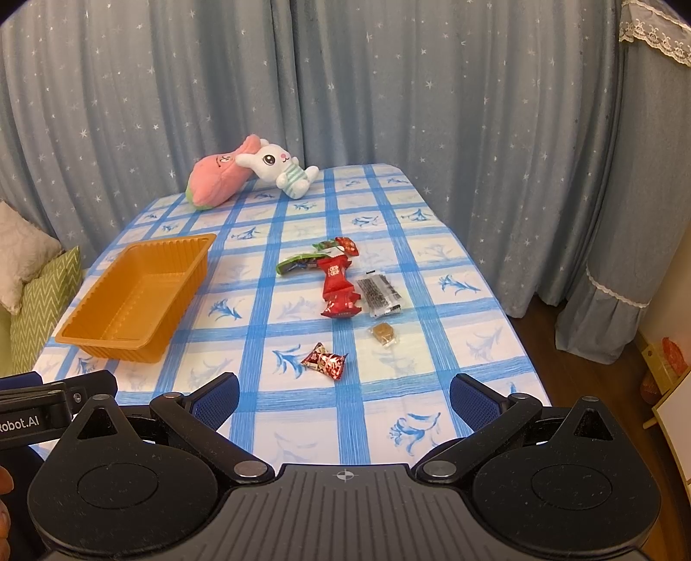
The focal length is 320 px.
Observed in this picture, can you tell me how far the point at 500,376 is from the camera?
34.0 centimetres

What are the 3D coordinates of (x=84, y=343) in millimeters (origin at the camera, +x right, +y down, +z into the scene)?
(-363, 62, 339)

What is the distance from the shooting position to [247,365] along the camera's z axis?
38.8 centimetres

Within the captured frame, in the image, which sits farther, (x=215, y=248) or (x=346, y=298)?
(x=215, y=248)

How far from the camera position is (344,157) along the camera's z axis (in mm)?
933

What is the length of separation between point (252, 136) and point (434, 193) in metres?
0.650

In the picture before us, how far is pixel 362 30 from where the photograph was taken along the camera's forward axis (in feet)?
2.359

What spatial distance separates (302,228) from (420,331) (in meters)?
0.353

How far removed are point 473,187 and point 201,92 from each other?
1.023m

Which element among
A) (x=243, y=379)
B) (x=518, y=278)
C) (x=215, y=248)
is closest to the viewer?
(x=243, y=379)

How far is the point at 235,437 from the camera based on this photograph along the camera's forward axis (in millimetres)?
311

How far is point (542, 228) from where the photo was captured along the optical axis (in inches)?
43.39

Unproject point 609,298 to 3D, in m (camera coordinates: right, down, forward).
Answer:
(1.080, -0.001, 0.992)

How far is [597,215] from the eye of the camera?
1.068 m

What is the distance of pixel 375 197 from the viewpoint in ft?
2.417

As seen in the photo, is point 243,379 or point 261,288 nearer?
point 243,379

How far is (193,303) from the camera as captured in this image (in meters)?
0.491

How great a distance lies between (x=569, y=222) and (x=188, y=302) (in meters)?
1.439

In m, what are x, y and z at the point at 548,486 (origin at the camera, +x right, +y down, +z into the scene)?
(0.039, 0.036, 0.045)

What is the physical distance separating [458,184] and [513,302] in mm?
643

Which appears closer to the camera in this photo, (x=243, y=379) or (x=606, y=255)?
(x=243, y=379)

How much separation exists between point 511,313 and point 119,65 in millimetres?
1887

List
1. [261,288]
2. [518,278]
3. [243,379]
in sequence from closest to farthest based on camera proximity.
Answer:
[243,379] < [261,288] < [518,278]
